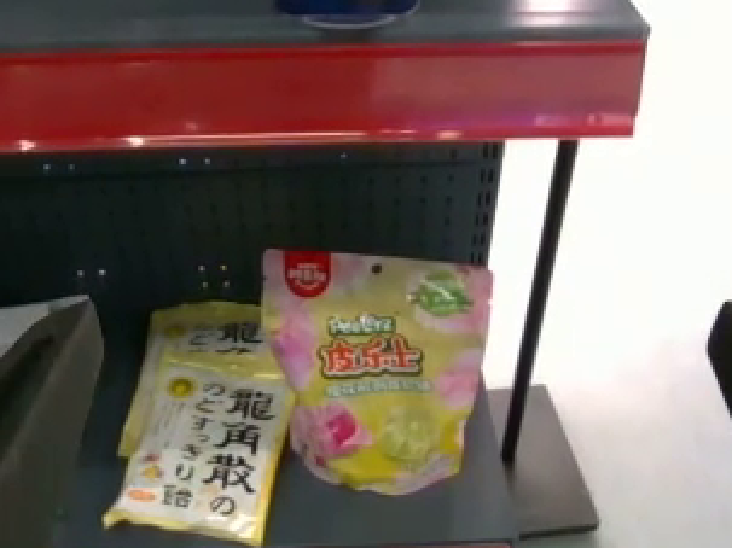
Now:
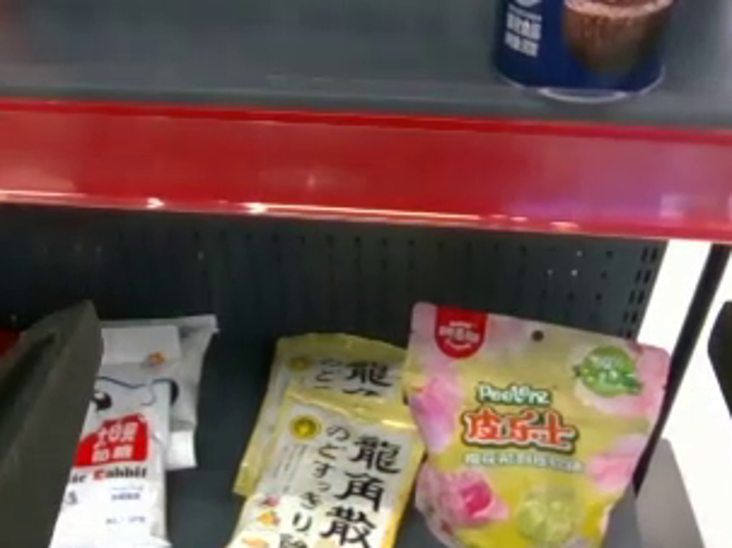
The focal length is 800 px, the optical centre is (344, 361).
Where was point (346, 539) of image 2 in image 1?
[228, 482]
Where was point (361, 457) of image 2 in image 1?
[237, 408]
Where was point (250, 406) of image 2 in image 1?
[128, 374]
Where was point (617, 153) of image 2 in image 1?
[383, 69]
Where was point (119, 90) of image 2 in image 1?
out of view
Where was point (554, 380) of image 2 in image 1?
[396, 307]
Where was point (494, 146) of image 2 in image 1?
[279, 70]
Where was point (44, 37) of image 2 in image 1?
out of view
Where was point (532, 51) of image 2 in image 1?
out of view
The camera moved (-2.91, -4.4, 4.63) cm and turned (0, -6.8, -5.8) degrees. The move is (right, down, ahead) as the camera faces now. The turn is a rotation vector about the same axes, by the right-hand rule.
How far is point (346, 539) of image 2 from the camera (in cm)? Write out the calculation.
In image 1: (228, 482)
Lens distortion: small
With the camera's turn undone = (228, 482) rotated by (0, 6.8, 5.8) degrees = (312, 473)
Disparity in y = 473 − 539 = -66 px
Pixels from centre = 473 − 361 = 112 px
Depth = (focal length × move down − pixels from centre × move ahead) ÷ disparity = (800 × (-4.4) − 112 × 4.63) ÷ (-66) = (-3520 − 518.56) ÷ (-66) = -4038.56 ÷ (-66) = 61.2 cm
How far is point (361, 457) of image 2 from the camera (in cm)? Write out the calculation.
In image 1: (237, 408)
Lens distortion: small
With the camera's turn undone = (237, 408) rotated by (0, 6.8, 5.8) degrees = (328, 401)
Disparity in y = 401 − 457 = -56 px
Pixels from centre = 401 − 361 = 40 px
Depth = (focal length × move down − pixels from centre × move ahead) ÷ disparity = (800 × (-4.4) − 40 × 4.63) ÷ (-56) = (-3520 − 185.2) ÷ (-56) = -3705.2 ÷ (-56) = 66.2 cm
